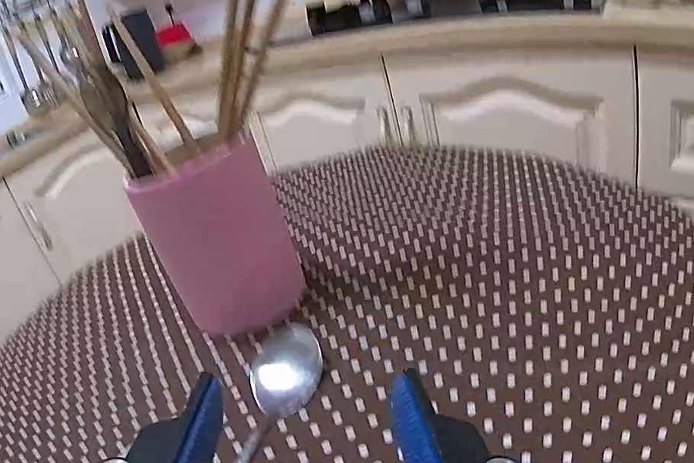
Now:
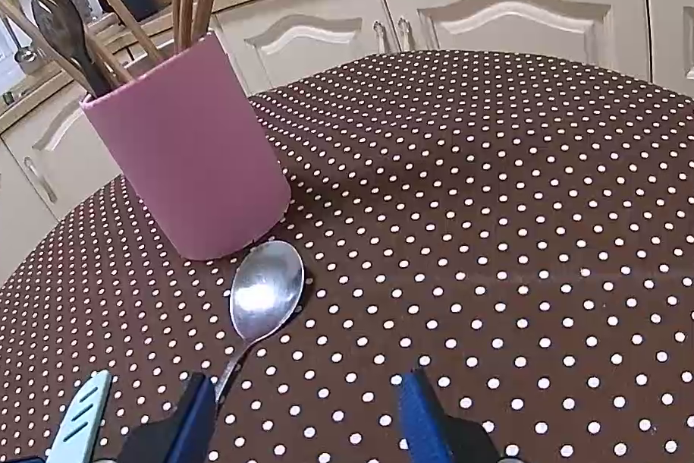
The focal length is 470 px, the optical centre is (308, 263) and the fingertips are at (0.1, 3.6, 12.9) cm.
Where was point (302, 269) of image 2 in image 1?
[319, 354]
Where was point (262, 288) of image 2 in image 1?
[283, 369]
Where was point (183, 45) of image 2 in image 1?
[225, 140]
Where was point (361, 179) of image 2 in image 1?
[371, 275]
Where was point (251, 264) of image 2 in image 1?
[272, 346]
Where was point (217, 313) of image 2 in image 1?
[240, 388]
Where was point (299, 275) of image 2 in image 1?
[317, 360]
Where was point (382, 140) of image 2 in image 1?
[390, 239]
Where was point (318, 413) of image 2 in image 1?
out of view
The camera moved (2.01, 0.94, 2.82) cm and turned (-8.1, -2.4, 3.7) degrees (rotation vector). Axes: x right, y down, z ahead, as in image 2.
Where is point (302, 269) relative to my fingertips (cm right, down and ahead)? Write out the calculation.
Same point in image 1: (319, 354)
Lens distortion: small
Corrected for the turn = (319, 354) rotated by (8.1, 2.4, -3.7) degrees = (342, 285)
Disparity in x = 342 - 302 = 40 px
Pixels from centre = 342 - 308 = 34 px
Depth = (focal length × move right - pixels from centre × move ahead) / disparity = (470 × 2.01 - 34 × 2.82) / 40 = (944.7 - 95.88) / 40 = 848.82 / 40 = 21.2 cm
Right of the camera = (x - centre x) × depth / focal length = (302 - 308) × 21.2 / 470 = -0.3 cm
Down from the camera = (y - centre y) × depth / focal length = (269 - 263) × 21.2 / 470 = 0.3 cm
From the fingertips = (right, down, depth) - fingertips = (-0.3, 0.3, 21.2) - (0.1, 3.6, 12.9) = (-0.4, -3.3, 8.3) cm
Between the fingers? no
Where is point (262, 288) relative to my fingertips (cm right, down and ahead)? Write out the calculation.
Same point in image 1: (283, 369)
Lens distortion: small
Corrected for the turn = (283, 369) rotated by (8.1, 2.4, -3.7) degrees = (308, 302)
Disparity in x = 308 - 262 = 46 px
Pixels from centre = 308 - 308 = 0 px
Depth = (focal length × move right - pixels from centre × move ahead) / disparity = (470 × 2.01 - 0 × 2.82) / 46 = (944.7 - 0) / 46 = 944.7 / 46 = 20.5 cm
Right of the camera = (x - centre x) × depth / focal length = (262 - 308) × 20.5 / 470 = -2.0 cm
Down from the camera = (y - centre y) × depth / focal length = (288 - 263) × 20.5 / 470 = 1.1 cm
From the fingertips = (right, down, depth) - fingertips = (-2.0, 1.1, 20.5) - (0.1, 3.6, 12.9) = (-2.1, -2.5, 7.6) cm
Between the fingers? no
